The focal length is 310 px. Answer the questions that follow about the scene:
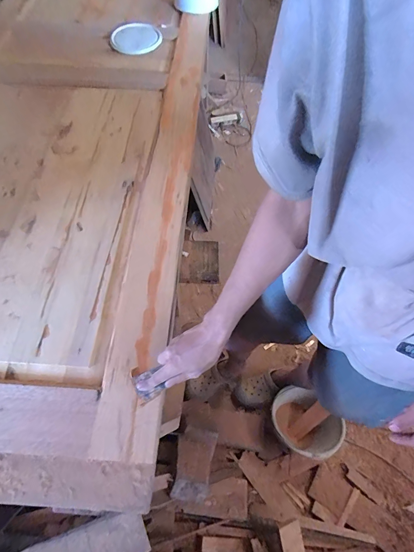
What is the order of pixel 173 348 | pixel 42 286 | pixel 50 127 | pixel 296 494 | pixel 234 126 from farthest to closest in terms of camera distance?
pixel 234 126 → pixel 296 494 → pixel 50 127 → pixel 42 286 → pixel 173 348

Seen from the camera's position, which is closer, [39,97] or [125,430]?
[125,430]

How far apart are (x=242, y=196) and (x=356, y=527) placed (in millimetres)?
1673

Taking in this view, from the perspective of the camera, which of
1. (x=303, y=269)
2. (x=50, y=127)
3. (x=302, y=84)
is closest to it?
(x=302, y=84)

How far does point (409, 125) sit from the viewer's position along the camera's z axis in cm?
24.1

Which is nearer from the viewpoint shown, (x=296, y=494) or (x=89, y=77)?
(x=89, y=77)

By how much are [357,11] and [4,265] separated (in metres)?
0.710

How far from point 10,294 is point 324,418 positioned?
3.632ft

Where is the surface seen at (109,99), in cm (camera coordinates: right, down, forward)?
(-30.3, -55.2, 96.3)

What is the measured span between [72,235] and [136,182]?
0.688 ft

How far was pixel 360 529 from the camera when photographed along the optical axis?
1.090 meters

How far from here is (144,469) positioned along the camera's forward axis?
495 millimetres

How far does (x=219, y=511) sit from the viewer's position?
3.187ft

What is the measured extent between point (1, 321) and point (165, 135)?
623 millimetres

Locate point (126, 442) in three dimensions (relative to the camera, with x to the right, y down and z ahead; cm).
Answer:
(-12.7, 26.4, 48.9)

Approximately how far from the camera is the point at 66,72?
39.53 inches

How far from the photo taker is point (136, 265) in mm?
654

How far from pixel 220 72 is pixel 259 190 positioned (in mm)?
1138

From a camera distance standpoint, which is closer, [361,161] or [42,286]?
[361,161]

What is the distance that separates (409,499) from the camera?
1149mm

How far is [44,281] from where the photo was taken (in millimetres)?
635

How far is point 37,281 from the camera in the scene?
2.086 feet

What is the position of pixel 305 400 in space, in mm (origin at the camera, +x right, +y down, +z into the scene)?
(389, 496, 1226)
